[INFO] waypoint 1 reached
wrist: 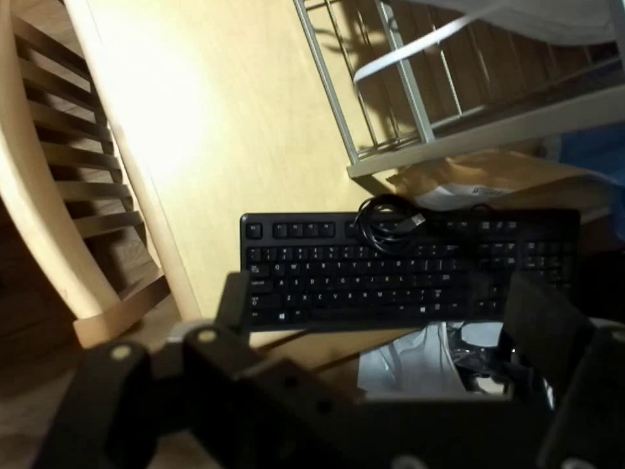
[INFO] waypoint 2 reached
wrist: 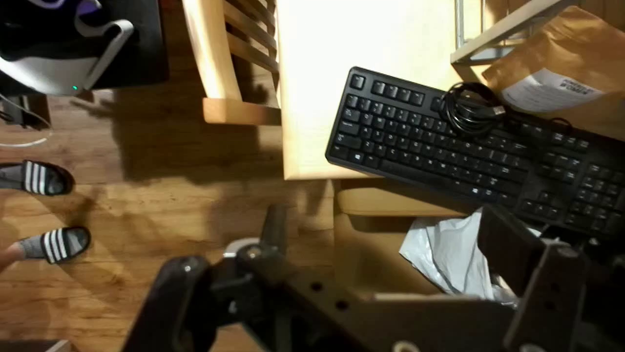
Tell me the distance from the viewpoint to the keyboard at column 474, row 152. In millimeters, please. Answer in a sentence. In camera coordinates, the keyboard at column 474, row 152 has a depth of 524 mm.
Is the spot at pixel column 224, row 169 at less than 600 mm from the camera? no
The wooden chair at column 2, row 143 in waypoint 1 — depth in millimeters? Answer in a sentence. The z-distance from the camera to the wooden chair at column 2, row 143 in waypoint 1 is 429 mm.
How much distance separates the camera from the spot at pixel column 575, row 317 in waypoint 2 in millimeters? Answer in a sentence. The spot at pixel column 575, row 317 in waypoint 2 is at a depth of 82 mm.
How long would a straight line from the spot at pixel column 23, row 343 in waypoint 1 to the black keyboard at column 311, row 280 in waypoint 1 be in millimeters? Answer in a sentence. Between the spot at pixel column 23, row 343 in waypoint 1 and the black keyboard at column 311, row 280 in waypoint 1, the distance is 1040 mm.
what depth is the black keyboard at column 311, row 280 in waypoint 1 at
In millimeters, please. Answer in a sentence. The depth of the black keyboard at column 311, row 280 in waypoint 1 is 587 mm.
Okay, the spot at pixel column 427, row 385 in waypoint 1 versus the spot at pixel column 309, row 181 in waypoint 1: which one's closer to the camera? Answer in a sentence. Between the spot at pixel column 427, row 385 in waypoint 1 and the spot at pixel column 309, row 181 in waypoint 1, the lens is nearest to the spot at pixel column 309, row 181 in waypoint 1.
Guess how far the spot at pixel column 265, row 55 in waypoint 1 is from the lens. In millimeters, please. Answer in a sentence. The distance between the lens and the spot at pixel column 265, row 55 in waypoint 1 is 586 mm.
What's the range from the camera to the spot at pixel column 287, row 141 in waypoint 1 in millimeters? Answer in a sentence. Along the camera's viewing axis, the spot at pixel column 287, row 141 in waypoint 1 is 599 mm out.
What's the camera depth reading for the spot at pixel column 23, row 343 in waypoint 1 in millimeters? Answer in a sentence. By my estimate, the spot at pixel column 23, row 343 in waypoint 1 is 1243 mm from the camera.
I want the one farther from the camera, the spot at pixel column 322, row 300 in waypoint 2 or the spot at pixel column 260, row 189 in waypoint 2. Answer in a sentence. Seen from the camera, of the spot at pixel column 322, row 300 in waypoint 2 and the spot at pixel column 260, row 189 in waypoint 2 the further one is the spot at pixel column 260, row 189 in waypoint 2.
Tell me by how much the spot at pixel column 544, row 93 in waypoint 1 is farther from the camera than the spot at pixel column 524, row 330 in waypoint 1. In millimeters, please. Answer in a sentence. Compared with the spot at pixel column 524, row 330 in waypoint 1, the spot at pixel column 544, row 93 in waypoint 1 is farther from the lens by 485 mm.
